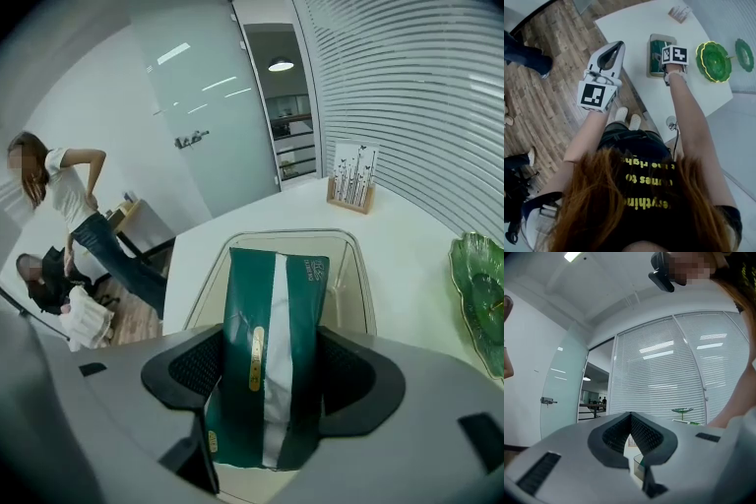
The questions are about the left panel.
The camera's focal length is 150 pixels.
measured distance the surface at x=172, y=203 to the dark green packet located at x=267, y=345:
1883 mm.
the surface at x=241, y=373 → the surface at x=174, y=286 length:
274 mm.
camera range to the surface at x=337, y=147:
238 mm.
foreground pick, the surface at x=241, y=373 vs the surface at x=172, y=203:
The surface at x=241, y=373.
foreground pick, the dark green packet located at x=267, y=345 vs the surface at x=402, y=226:
The dark green packet located at x=267, y=345.
3D dist the surface at x=337, y=147 to the surface at x=255, y=206:
248 mm.
